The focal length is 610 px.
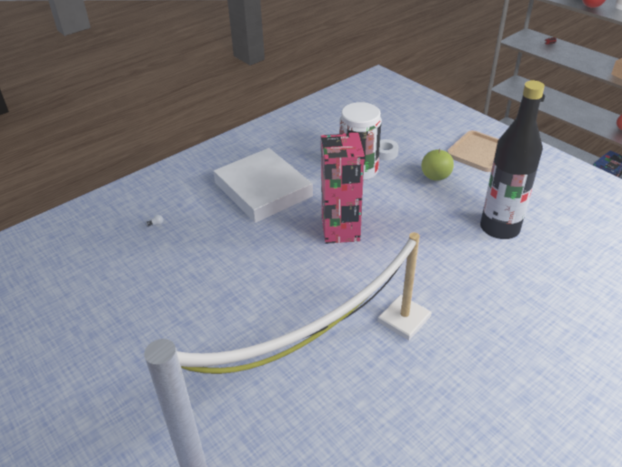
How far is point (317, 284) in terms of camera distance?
1.077m

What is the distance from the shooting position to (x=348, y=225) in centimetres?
112.7

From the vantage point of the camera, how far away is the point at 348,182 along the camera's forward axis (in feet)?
3.480

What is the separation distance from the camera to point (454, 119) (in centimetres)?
147.2

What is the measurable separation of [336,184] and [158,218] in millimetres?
373

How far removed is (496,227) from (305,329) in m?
0.550

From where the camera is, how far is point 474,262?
3.642ft

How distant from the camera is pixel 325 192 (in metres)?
1.071

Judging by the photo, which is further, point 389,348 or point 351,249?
point 351,249

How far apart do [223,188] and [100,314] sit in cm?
37.7

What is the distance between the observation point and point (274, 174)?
126.5 cm

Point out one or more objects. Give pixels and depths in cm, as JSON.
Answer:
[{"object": "bottle", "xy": [514, 169], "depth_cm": 104.9}, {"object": "tray", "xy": [475, 150], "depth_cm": 136.8}, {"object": "box", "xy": [341, 187], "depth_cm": 106.6}]

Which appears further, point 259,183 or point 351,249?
point 259,183

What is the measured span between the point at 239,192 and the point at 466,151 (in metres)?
0.522

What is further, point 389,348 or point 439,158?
point 439,158

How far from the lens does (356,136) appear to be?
1071 mm

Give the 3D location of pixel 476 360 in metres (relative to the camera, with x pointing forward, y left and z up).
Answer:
(0.951, -0.256, -0.196)

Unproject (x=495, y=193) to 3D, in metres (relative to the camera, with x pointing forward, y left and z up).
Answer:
(1.102, -0.331, 0.072)
